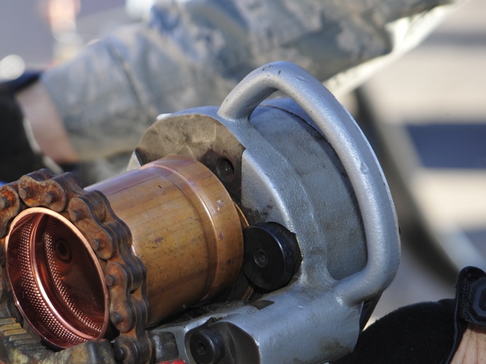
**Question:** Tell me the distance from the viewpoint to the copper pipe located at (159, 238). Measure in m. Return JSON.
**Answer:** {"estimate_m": 0.793}

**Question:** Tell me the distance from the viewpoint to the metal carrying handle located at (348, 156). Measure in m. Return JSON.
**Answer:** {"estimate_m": 0.807}

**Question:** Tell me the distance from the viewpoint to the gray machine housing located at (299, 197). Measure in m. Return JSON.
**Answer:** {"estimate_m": 0.839}

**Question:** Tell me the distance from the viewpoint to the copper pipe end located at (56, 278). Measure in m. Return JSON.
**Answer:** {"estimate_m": 0.851}

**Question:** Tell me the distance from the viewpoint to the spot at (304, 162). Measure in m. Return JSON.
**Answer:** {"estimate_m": 0.856}

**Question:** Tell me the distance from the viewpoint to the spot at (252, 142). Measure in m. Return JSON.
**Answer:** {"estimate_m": 0.844}

